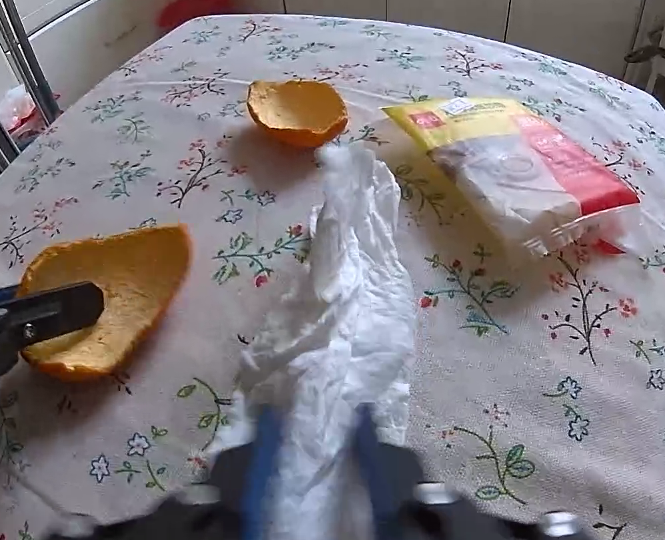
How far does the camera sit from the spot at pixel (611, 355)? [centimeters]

13 centimeters

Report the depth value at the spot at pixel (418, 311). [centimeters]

15 centimeters

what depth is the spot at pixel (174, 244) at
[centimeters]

16 centimeters

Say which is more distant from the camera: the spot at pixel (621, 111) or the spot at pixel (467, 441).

The spot at pixel (621, 111)

